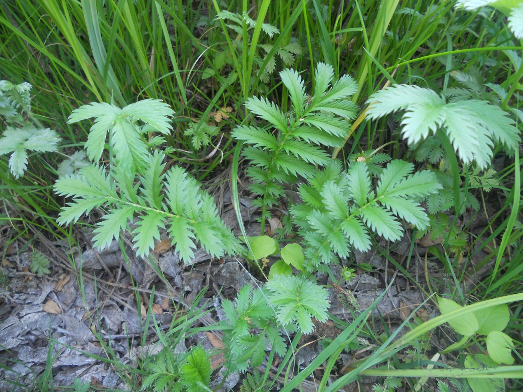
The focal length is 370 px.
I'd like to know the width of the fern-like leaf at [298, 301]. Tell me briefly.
roughly 39 millimeters
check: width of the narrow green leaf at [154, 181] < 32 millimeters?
yes
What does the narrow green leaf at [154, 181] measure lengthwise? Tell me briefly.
Maybe 43 millimeters.
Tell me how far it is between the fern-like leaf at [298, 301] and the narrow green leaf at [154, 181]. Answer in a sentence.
My estimate is 143 millimeters.
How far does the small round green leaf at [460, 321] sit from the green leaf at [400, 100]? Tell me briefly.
Roughly 173 millimeters.
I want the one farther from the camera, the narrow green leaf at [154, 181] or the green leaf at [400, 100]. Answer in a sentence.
The narrow green leaf sits farther back.
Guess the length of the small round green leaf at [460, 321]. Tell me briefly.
around 38 millimeters
